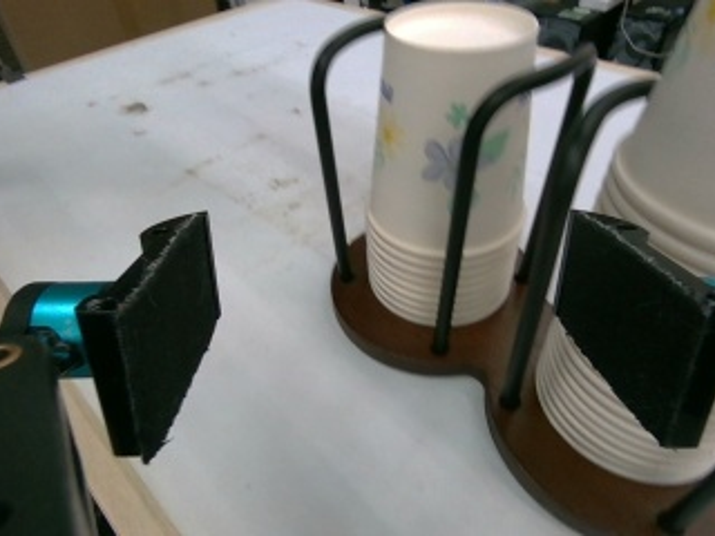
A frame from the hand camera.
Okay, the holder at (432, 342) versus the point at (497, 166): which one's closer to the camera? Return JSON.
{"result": "point at (497, 166)"}
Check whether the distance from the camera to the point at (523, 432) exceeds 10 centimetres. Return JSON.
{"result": true}
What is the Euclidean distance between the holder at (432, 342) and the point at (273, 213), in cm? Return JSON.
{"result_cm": 15.1}
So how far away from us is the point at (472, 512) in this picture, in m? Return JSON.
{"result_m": 0.178}
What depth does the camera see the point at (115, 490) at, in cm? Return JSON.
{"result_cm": 19.0}
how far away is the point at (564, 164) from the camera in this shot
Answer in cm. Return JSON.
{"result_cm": 12.8}
